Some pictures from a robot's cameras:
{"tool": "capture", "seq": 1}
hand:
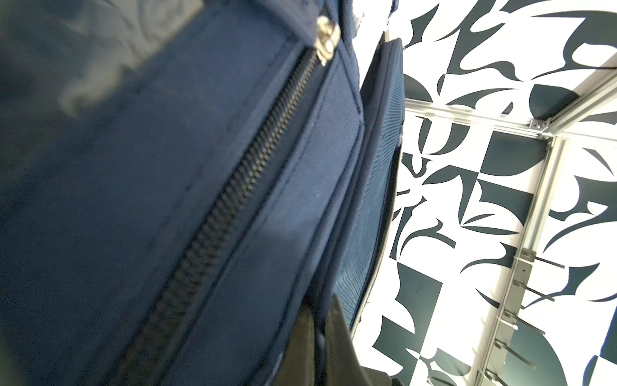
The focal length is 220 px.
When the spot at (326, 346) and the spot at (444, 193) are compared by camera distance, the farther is the spot at (444, 193).
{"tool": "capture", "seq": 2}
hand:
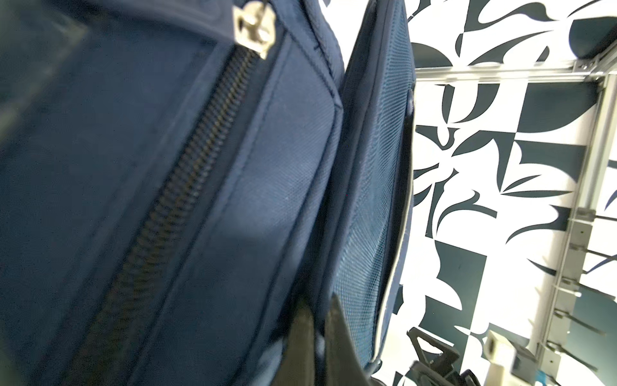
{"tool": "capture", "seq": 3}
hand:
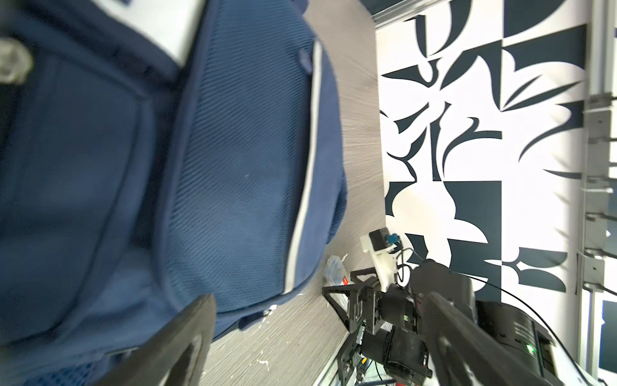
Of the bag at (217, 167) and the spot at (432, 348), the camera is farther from the bag at (217, 167).
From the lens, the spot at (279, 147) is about 7.1 in away.
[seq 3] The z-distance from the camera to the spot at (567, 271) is 20.6 in.
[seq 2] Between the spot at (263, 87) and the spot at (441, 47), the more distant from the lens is the spot at (441, 47).
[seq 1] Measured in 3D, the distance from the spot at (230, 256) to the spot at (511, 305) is 30.7 in.
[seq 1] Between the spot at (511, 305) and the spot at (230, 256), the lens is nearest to the spot at (230, 256).
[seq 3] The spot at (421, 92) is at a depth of 25.3 in.
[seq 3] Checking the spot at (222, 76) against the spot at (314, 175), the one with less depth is the spot at (222, 76).
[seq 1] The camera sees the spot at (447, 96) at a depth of 25.4 in.
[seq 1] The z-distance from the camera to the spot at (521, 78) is 19.5 in.
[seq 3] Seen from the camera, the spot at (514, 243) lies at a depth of 22.5 in.
